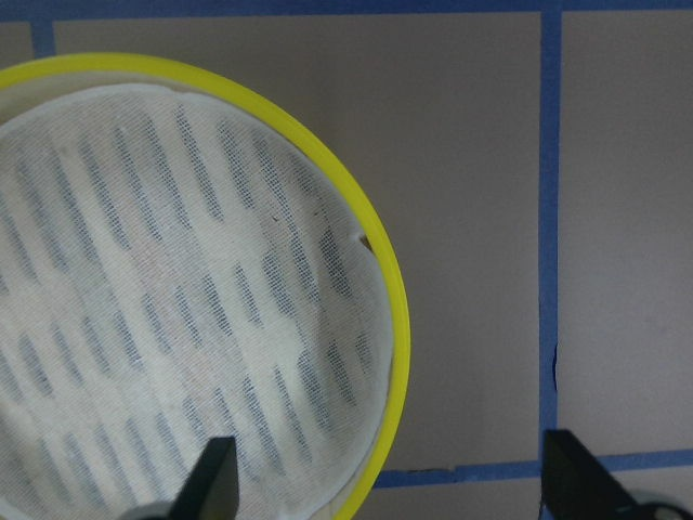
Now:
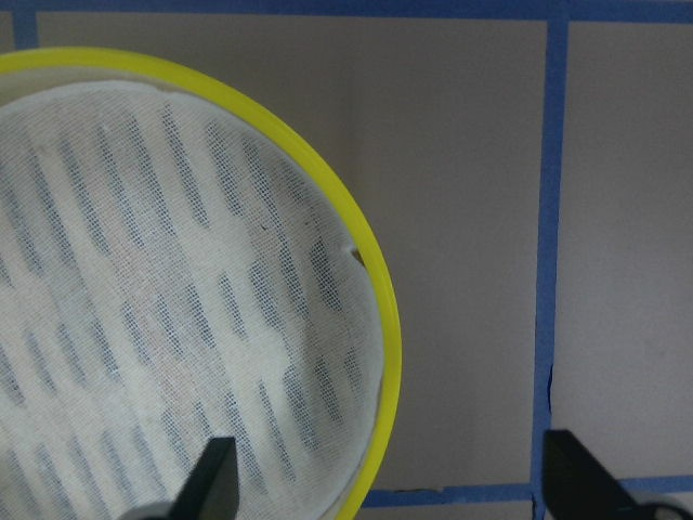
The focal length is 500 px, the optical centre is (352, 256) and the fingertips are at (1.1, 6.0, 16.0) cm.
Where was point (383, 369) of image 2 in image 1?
[392, 351]
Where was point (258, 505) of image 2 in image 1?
[277, 486]
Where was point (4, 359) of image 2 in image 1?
[33, 352]
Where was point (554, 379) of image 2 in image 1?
[559, 358]
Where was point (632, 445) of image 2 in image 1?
[638, 421]
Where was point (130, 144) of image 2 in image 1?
[146, 144]
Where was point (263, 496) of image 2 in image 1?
[281, 477]
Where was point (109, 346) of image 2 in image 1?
[132, 336]
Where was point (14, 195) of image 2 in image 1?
[38, 195]
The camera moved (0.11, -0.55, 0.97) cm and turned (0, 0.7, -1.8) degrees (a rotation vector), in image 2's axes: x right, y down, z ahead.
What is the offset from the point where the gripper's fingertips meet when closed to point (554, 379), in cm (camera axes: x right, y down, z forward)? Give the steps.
In image 1: (559, 358)
Lens distortion: small, but the shift is too small to rely on once the turn is undone
Estimated depth: about 25.0 cm
Right of the camera = (x - centre x) * depth / focal length = (554 - 352) * 25.0 / 500 = 10.1 cm
Down from the camera = (y - centre y) * depth / focal length = (379 - 256) * 25.0 / 500 = 6.2 cm
From the fingertips = (right, down, depth) - fingertips = (10.1, 6.2, 25.0) - (1.1, 6.0, 16.0) = (9.0, 0.2, 9.0) cm
Is that point where the fingertips would close? no
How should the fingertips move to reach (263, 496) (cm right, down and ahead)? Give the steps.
In image 1: (281, 477)
Lens distortion: small
Without the rotation = (281, 477) rotated by (0, -0.7, 1.8) degrees = (268, 475)
Disparity in y = 475 - 496 = -21 px
Pixels from centre = 475 - 256 = 219 px
Depth = (focal length * move down - pixels from centre * move ahead) / disparity = (500 * (-0.55) - 219 * 0.97) / (-21) = (-275 - 212.43) / (-21) = -487.43 / (-21) = 23.2 cm
Right of the camera = (x - centre x) * depth / focal length = (263 - 352) * 23.2 / 500 = -4.1 cm
Down from the camera = (y - centre y) * depth / focal length = (496 - 256) * 23.2 / 500 = 11.1 cm
From the fingertips = (right, down, depth) - fingertips = (-4.1, 11.1, 23.2) - (1.1, 6.0, 16.0) = (-5.2, 5.1, 7.2) cm
Is that point where the fingertips would close? no
